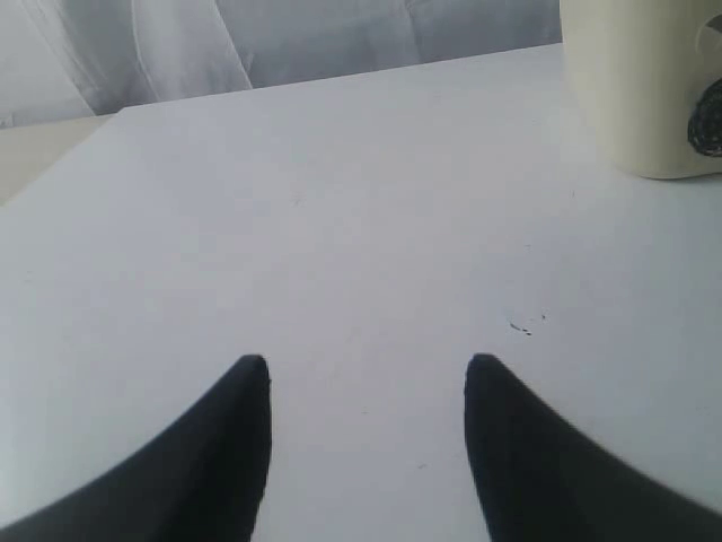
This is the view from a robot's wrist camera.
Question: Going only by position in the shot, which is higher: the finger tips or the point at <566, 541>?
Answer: the finger tips

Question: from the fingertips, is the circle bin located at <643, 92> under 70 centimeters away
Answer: yes

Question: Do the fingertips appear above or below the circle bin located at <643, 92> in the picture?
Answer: below

